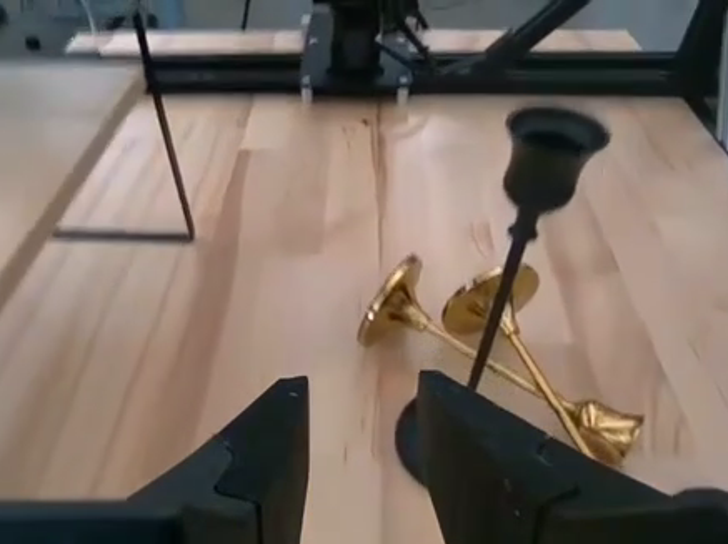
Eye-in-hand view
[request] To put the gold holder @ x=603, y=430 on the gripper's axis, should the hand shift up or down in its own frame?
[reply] down
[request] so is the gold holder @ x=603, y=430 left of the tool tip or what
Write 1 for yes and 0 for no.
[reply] 0
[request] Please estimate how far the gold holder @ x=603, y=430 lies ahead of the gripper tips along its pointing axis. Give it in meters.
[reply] 0.156
